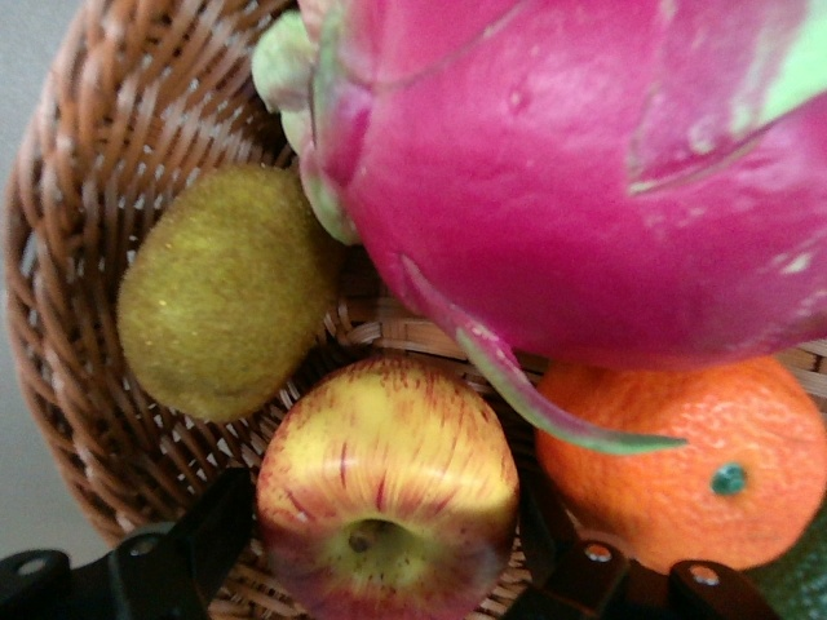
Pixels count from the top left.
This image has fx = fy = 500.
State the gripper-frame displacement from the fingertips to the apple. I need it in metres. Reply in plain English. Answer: The end effector reaches the apple with its fingertips after moving 0.004 m to the right, 0.027 m up and 0.047 m back.
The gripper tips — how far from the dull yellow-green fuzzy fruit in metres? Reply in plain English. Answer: The distance from the fingertips to the dull yellow-green fuzzy fruit is 0.094 m.
